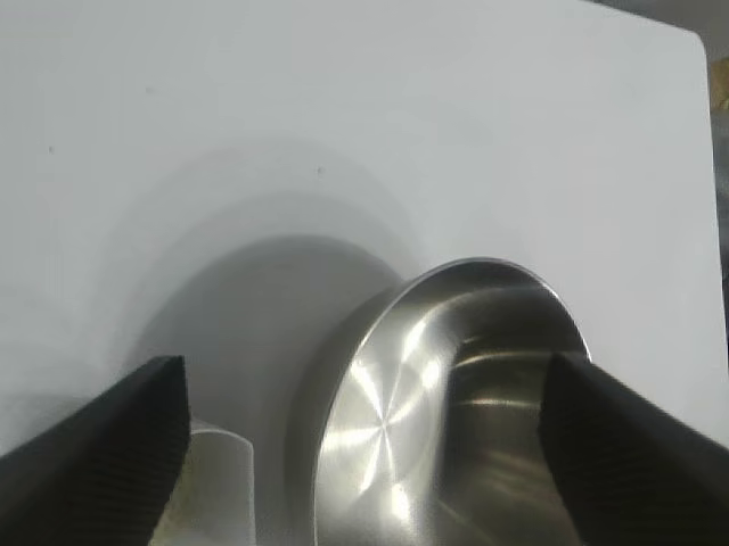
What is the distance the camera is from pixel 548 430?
12.1 cm

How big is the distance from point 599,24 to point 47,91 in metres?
0.486

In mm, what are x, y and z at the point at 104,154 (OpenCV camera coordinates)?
(-135, -52, 299)

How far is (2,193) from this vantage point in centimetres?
27.3

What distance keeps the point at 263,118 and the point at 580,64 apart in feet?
1.097

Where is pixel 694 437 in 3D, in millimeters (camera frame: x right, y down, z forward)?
(48, 27, 88)

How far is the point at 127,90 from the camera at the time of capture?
12.05 inches

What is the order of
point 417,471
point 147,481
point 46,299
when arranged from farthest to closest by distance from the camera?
point 417,471 > point 46,299 > point 147,481

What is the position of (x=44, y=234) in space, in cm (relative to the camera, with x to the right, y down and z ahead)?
(-15.6, -1.1, 28.4)

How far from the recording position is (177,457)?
0.116 m

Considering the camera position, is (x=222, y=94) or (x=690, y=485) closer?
(x=690, y=485)

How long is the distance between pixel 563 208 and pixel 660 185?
16.6 cm

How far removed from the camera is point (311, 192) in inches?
14.64

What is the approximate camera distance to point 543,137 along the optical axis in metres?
0.506

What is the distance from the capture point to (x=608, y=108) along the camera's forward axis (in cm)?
56.3

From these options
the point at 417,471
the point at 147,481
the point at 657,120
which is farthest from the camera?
the point at 657,120

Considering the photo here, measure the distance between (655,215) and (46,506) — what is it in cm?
62.4

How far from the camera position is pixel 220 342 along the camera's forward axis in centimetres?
33.5

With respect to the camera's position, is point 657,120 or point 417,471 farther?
point 657,120

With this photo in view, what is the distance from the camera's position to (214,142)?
335 millimetres

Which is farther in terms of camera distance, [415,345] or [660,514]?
[415,345]

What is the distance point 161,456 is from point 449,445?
299 millimetres

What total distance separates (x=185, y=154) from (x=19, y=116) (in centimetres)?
7.8
